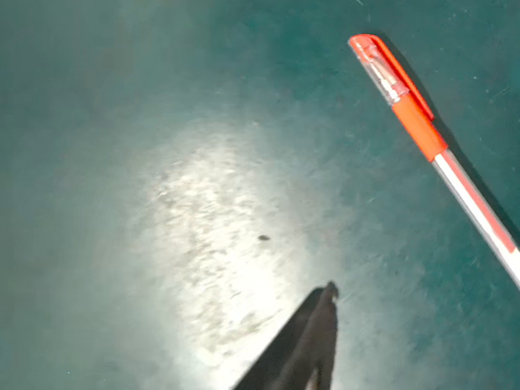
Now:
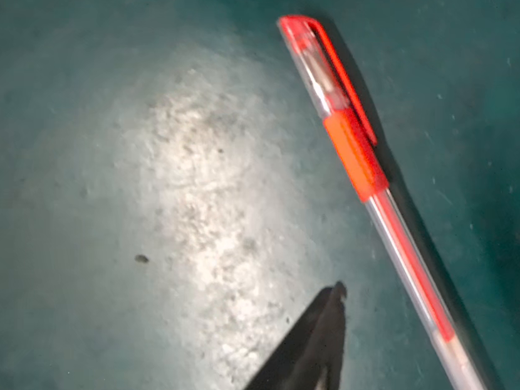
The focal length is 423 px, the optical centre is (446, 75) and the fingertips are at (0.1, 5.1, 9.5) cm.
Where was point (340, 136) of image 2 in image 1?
[407, 116]
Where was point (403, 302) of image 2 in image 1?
[471, 235]
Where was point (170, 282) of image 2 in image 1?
[286, 253]
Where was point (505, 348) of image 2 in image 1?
out of view
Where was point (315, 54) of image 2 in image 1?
[379, 60]
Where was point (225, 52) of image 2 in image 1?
[307, 72]
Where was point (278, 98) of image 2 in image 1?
[353, 99]
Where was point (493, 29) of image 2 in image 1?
[506, 23]
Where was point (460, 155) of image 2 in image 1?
[496, 117]
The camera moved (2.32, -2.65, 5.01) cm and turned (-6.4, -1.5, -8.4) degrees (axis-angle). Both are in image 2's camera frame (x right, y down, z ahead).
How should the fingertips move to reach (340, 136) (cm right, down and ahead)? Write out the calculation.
Match in image 1: (407, 116)
Lens distortion: small
Corrected for the turn = (407, 116) rotated by (6.4, 1.5, 8.4) degrees = (416, 63)
Parallax in x = 416 - 340 = 76 px
Pixels from centre = 416 - 446 = -30 px
Depth = (focal length × move right - pixels from centre × move ahead) / parallax = (423 × 2.32 - (-30) × 5.01) / 76 = (981.36 - (-150.3)) / 76 = 1131.66 / 76 = 14.9 cm
Right of the camera ≈ -3.7 cm
Down from the camera ≈ 2.0 cm
From the fingertips = (right, down, depth) - fingertips = (-3.7, 2.0, 14.9) - (0.1, 5.1, 9.5) = (-3.8, -3.1, 5.4) cm
If I closed now, would that point be between the fingertips? no
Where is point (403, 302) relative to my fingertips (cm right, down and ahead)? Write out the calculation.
Match in image 1: (471, 235)
Lens distortion: small
Corrected for the turn = (471, 235) rotated by (6.4, 1.5, 8.4) degrees = (462, 186)
Parallax in y = 186 - 302 = -116 px
Pixels from centre = 186 - 75 = 111 px
Depth = (focal length × move down - pixels from centre × move ahead) / parallax = (423 × (-2.65) - 111 × 5.01) / (-116) = (-1120.95 - 556.11) / (-116) = -1677.06 / (-116) = 14.5 cm
Right of the camera ≈ -1.5 cm
Down from the camera ≈ 7.3 cm
From the fingertips = (right, down, depth) - fingertips = (-1.5, 7.3, 14.5) - (0.1, 5.1, 9.5) = (-1.6, 2.2, 5.0) cm
If I closed now, would that point be between the fingertips? no
